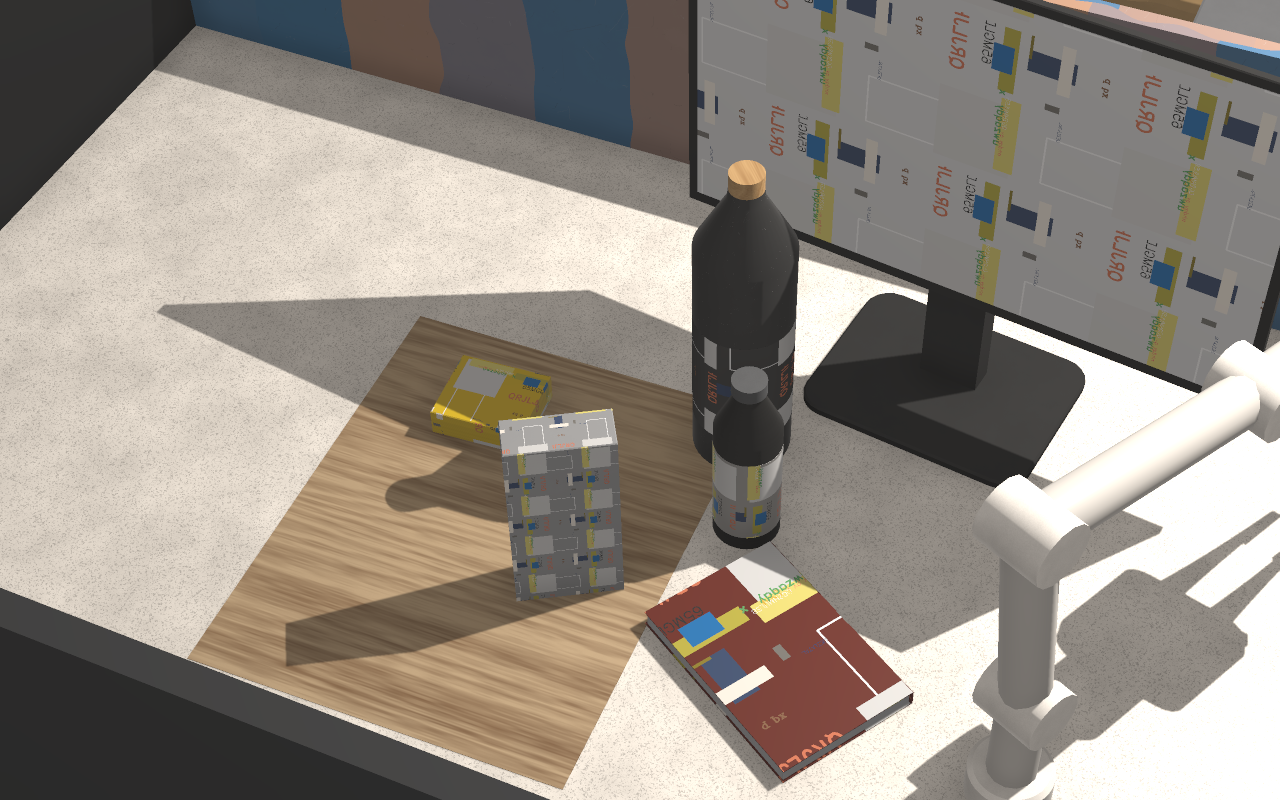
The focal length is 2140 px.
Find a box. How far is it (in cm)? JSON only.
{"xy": [488, 400], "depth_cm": 191.3}
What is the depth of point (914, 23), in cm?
167.7
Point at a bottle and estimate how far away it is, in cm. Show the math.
Position in the image: (747, 463)
Endpoints: (713, 456), (782, 458)
Size in pixels = √((782 − 713)² + (458 − 456)²) = 69 px
Actual size ≈ 5.7 cm
Depth = focal length × actual size / size in pixels = 2140 × 5.7 / 69 = 176.8 cm
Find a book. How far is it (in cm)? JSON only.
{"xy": [778, 660], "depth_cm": 172.7}
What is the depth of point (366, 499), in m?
1.87
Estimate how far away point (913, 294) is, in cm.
203.3
